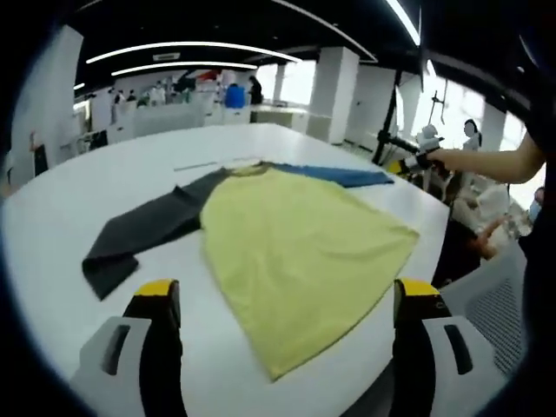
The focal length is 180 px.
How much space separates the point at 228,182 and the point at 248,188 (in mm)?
52

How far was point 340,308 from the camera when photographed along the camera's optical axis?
183 mm

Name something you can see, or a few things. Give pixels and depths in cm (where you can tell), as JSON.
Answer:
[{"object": "white table", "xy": [51, 200]}, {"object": "grey sleeve", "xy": [147, 231], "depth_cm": 23.0}, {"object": "blue sleeve", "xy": [334, 175], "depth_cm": 51.8}, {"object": "thin pale strip", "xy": [195, 166], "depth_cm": 46.0}]

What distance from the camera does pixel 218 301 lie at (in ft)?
0.571

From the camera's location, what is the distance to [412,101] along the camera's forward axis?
327.9cm

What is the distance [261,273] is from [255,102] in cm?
486.6

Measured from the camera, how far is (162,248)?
21.6 centimetres

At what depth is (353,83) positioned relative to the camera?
12.381ft

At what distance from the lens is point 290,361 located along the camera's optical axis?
0.127 meters

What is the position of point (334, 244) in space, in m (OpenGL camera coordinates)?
(0.075, -0.062, -0.276)

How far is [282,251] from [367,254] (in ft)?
0.445

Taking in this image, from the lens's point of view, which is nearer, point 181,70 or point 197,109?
point 197,109

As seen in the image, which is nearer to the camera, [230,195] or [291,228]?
[291,228]

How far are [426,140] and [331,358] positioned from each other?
0.518m

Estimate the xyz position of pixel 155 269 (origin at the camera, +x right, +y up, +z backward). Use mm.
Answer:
(-169, -84, -184)

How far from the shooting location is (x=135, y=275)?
16.6 cm

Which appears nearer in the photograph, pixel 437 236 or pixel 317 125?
pixel 437 236

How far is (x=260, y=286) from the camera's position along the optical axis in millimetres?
198
